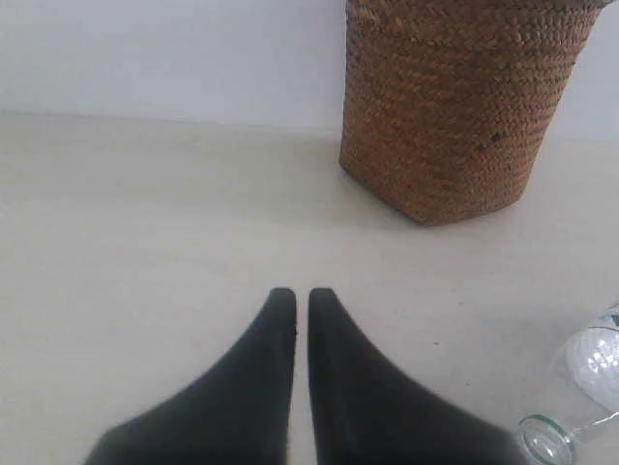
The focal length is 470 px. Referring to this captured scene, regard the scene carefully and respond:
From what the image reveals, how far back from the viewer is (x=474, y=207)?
0.488 m

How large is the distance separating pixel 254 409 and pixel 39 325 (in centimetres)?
35.2

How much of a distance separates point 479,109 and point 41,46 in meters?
0.520

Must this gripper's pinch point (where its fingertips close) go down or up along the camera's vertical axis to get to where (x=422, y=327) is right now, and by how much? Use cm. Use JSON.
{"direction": "down", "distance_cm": 6.0}

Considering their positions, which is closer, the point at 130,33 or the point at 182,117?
the point at 130,33

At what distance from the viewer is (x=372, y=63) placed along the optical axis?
45.1cm

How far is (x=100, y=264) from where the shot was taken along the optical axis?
1.344ft

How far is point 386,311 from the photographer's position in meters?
0.388

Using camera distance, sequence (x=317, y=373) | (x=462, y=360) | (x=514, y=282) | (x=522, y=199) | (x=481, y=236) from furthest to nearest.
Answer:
1. (x=522, y=199)
2. (x=481, y=236)
3. (x=514, y=282)
4. (x=462, y=360)
5. (x=317, y=373)

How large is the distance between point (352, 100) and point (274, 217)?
14.9cm

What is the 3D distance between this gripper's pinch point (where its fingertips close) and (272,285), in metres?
0.288

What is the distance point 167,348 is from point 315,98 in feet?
1.358

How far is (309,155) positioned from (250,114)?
0.378 ft

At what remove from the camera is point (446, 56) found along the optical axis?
39.8 centimetres

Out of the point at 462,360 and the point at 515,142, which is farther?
the point at 515,142

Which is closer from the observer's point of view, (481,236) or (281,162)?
(481,236)

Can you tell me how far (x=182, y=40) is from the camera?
598mm

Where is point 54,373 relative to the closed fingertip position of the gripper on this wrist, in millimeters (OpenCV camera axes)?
(-170, 76, 200)

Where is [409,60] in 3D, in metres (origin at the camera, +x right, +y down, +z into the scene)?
(0.089, -0.131, 0.418)

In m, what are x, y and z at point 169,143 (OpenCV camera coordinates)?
(-0.174, -0.084, 0.603)

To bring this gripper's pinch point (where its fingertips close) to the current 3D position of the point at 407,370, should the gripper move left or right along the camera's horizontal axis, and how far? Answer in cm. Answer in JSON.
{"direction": "right", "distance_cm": 7.0}

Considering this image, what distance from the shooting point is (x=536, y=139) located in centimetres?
46.7

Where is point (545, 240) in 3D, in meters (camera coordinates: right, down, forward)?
(0.240, 0.030, 0.485)

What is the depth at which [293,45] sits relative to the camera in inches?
24.01

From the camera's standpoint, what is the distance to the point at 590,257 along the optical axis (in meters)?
0.466

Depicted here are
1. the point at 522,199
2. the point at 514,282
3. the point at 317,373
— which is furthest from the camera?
the point at 522,199

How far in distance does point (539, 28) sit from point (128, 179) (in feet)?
1.382
